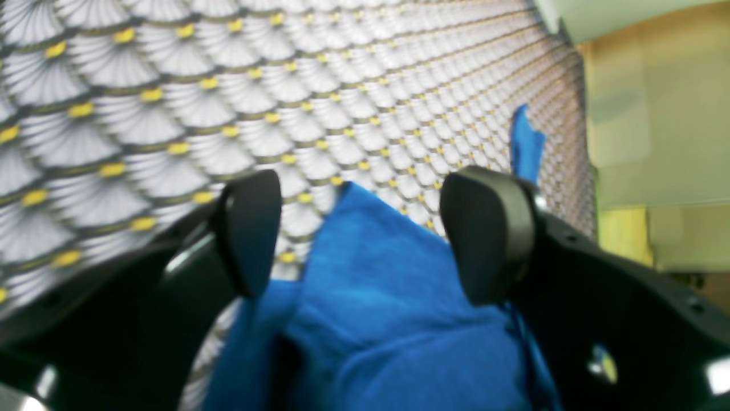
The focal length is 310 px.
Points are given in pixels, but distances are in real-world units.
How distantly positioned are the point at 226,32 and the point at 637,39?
2.899ft

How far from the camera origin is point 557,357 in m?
0.073

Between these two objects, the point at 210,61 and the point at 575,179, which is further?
the point at 575,179

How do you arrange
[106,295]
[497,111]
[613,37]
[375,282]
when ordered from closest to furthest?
[106,295] < [375,282] < [497,111] < [613,37]

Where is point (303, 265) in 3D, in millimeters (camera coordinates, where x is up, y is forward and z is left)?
(-36, 198, 43)

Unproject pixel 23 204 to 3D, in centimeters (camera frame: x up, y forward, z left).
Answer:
(0.2, 11.9, 13.7)

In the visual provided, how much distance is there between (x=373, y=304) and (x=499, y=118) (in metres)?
0.314

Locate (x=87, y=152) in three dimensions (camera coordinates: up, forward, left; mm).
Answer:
(25, 133, 123)

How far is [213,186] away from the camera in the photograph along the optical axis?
16.6 cm

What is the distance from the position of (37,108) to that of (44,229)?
4.9 centimetres

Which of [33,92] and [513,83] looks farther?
[513,83]

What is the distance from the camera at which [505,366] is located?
0.309 m

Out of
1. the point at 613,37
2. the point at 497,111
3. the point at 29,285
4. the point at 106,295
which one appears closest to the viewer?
the point at 106,295

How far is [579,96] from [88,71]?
0.821m

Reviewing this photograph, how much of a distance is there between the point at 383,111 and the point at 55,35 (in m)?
0.194

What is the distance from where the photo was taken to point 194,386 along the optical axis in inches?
5.97

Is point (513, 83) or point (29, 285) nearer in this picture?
point (29, 285)

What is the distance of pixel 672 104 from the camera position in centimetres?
63.2

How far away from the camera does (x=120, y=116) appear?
5.57 inches

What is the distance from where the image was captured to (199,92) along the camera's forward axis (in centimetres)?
16.5

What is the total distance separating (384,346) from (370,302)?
32mm

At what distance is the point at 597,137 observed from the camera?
0.718 meters

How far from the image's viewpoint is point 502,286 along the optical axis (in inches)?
3.21
